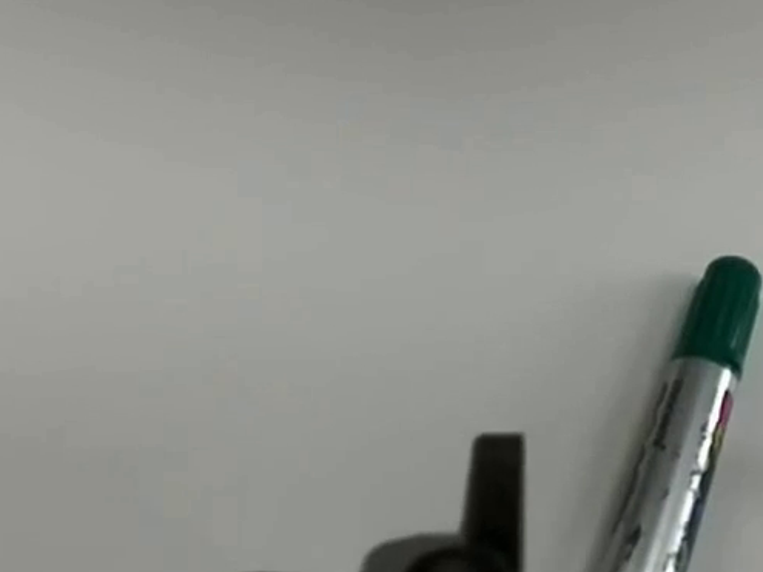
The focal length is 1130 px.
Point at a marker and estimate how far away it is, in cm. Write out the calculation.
Position in the image: (645, 517)
Opposite edges: (637, 449), (713, 471)
Size in pixels = √((713 - 637)² + (471 - 449)²) = 79 px
True size ≈ 1.8 cm
Distance from the camera = focal length × true size / size in pixels = 1130 × 1.8 / 79 = 25.7 cm
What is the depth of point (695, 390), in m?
0.272
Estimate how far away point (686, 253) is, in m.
0.298
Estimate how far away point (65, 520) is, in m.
0.244
